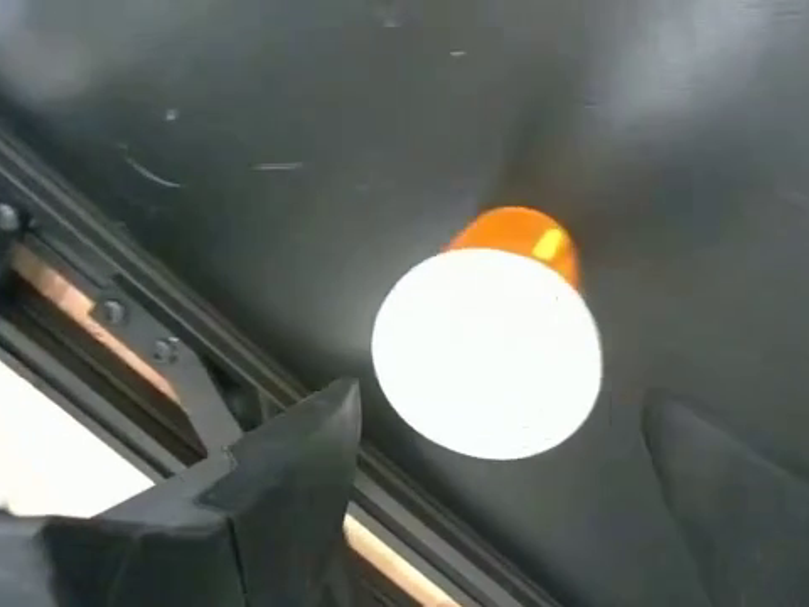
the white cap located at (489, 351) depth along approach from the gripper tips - 0.010 m.
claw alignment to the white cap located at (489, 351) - Left by 0.003 m, up by 0.007 m.
